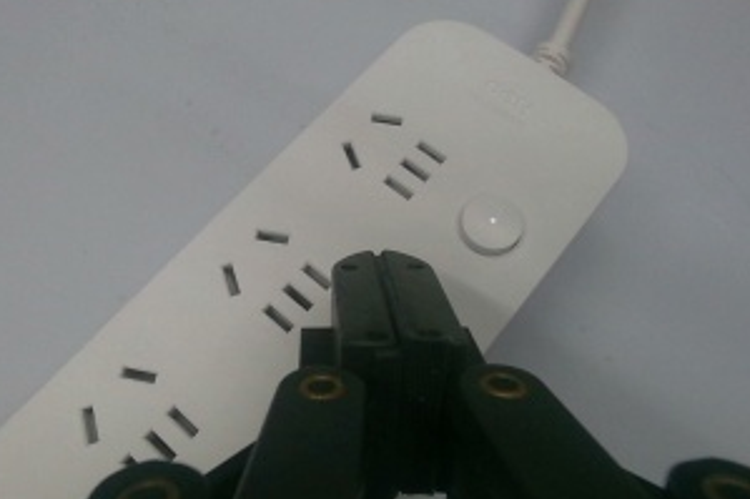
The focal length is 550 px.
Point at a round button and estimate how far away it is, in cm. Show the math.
Location: (490, 224)
Edge pixels: (468, 203), (512, 248)
Size in the image = √((512 − 468)² + (248 − 203)²) = 63 px
Real size ≈ 1.4 cm
Depth = focal length × real size / size in the image = 550 × 1.4 / 63 = 12.2 cm
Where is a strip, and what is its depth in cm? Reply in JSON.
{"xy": [289, 302], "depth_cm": 12.0}
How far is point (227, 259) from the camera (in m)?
0.123
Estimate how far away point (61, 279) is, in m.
0.156
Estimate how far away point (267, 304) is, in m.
0.119
